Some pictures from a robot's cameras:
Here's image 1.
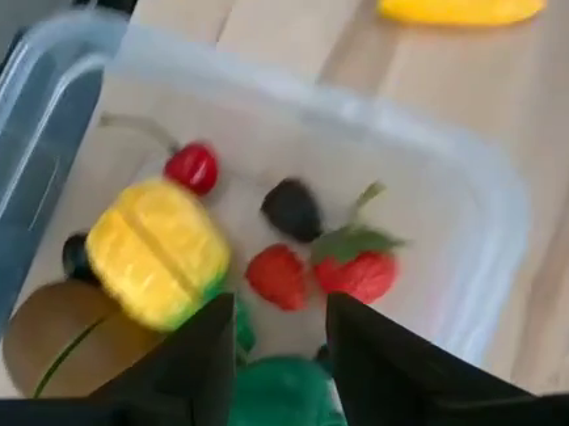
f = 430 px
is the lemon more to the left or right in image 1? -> left
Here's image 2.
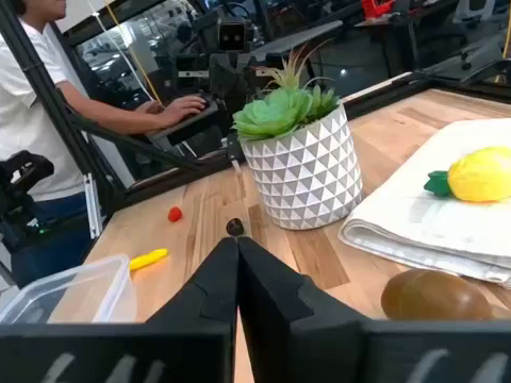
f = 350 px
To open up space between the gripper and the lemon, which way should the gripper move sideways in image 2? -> left
